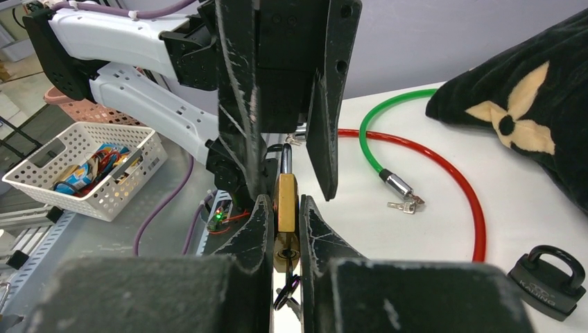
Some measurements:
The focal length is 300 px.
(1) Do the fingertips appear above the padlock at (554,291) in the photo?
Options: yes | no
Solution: yes
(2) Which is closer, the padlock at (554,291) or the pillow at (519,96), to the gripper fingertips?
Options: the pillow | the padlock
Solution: the padlock
